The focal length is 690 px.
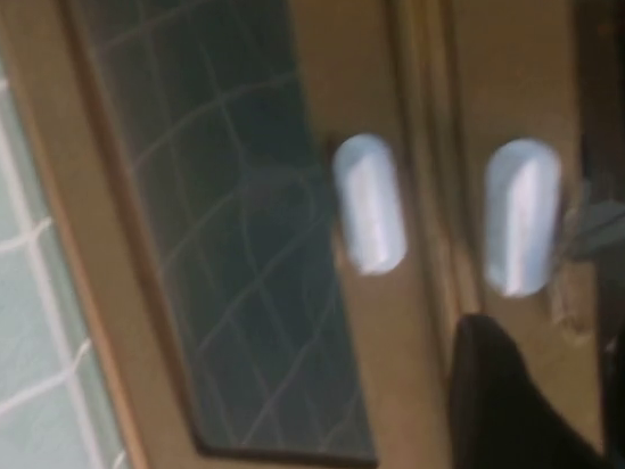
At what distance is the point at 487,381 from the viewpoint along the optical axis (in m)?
0.09

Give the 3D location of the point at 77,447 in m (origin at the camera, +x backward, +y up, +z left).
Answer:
(-0.259, -0.080, 0.088)

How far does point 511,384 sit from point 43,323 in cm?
20.2

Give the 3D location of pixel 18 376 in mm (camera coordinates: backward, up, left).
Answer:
(-239, -49, 102)

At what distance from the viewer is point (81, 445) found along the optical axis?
0.26m

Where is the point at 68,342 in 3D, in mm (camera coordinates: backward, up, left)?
(-259, -41, 92)

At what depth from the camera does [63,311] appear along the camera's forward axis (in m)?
0.26

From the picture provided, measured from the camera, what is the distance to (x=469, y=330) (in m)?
0.11

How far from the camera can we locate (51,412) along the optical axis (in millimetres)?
250

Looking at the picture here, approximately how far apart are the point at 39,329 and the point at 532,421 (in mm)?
208

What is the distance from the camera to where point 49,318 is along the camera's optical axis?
252mm

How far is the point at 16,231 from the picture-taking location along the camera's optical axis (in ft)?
0.80

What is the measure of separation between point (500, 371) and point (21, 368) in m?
0.20

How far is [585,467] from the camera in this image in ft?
0.24

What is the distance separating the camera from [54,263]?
0.26 metres
